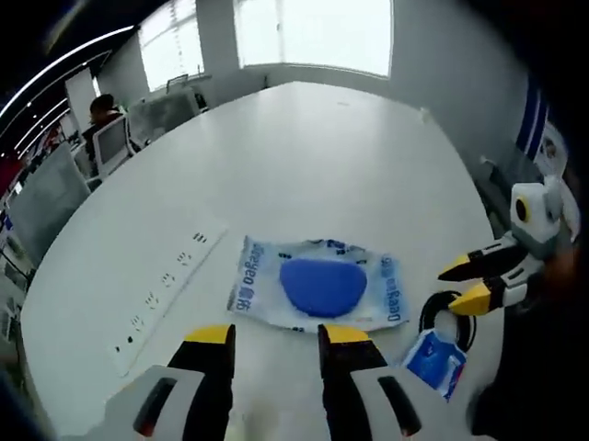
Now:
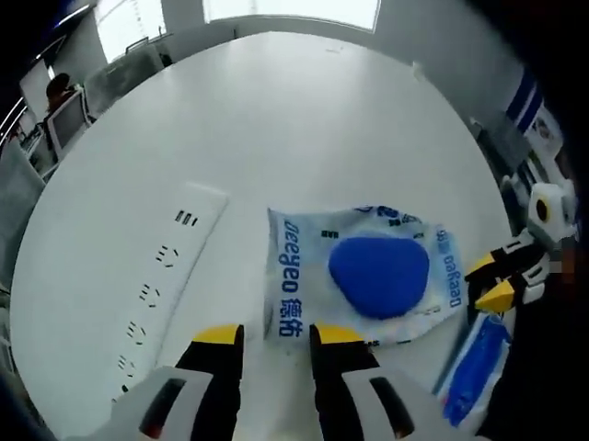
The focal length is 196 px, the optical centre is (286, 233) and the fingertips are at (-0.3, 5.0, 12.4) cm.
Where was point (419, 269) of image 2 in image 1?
[354, 286]
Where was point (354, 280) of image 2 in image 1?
[297, 287]
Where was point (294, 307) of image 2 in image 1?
[248, 304]
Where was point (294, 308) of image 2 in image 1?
[249, 305]
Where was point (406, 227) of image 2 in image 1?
[350, 255]
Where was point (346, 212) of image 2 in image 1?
[300, 243]
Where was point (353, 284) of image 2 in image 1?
[295, 289]
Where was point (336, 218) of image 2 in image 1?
[292, 246]
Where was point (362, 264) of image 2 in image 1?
[304, 276]
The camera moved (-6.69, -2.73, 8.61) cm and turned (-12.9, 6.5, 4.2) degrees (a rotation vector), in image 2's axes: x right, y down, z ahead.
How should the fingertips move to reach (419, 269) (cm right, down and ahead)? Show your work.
Same point in image 1: (354, 286)
Lens distortion: too large to triangulate
Estimated depth ~ 15.1 cm
Right of the camera ~ 12.5 cm
Down from the camera ~ 3.4 cm
Offset = (right, down, depth) - fingertips = (12.5, 3.4, 15.1) - (-0.3, 5.0, 12.4) = (12.8, -1.6, 2.7) cm
Would closing now pinch that exact spot? no
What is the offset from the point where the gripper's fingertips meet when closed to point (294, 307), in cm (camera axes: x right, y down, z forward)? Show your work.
Same point in image 1: (248, 304)
Lens distortion: small
Corrected for the turn = (248, 304) rotated by (12.9, -6.5, -4.2) degrees = (231, 262)
Parallax in x = 231 - 294 = -63 px
Pixels from centre = 231 - 286 = -55 px
Depth = (focal length * move right - pixels from centre * move ahead) / parallax = (196 * (-6.69) - (-55) * 8.61) / (-63) = (-1311.24 - (-473.55)) / (-63) = -837.69 / (-63) = 13.3 cm
Right of the camera ~ 0.6 cm
Down from the camera ~ 5.3 cm
Offset = (right, down, depth) - fingertips = (0.6, 5.3, 13.3) - (-0.3, 5.0, 12.4) = (0.9, 0.3, 0.9) cm
Would closing now pinch that exact spot? maybe
